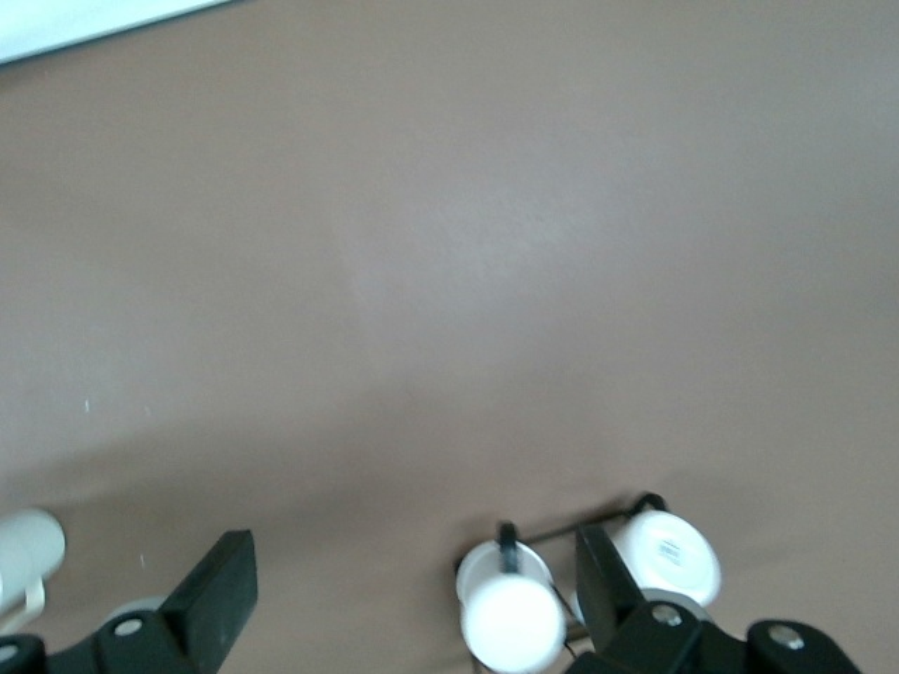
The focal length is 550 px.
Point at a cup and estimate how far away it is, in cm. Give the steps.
Pixel: (513, 618)
Edge pixels: (462, 613), (557, 600)
Size in the image = sqrt((557 - 462)^2 + (613 - 600)^2) = 96 px
Actual size ≈ 8.4 cm
Depth = focal length * actual size / size in the image = 550 * 8.4 / 96 = 48.1 cm
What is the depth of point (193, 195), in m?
0.58
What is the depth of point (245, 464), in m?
0.60
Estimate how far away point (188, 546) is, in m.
0.61
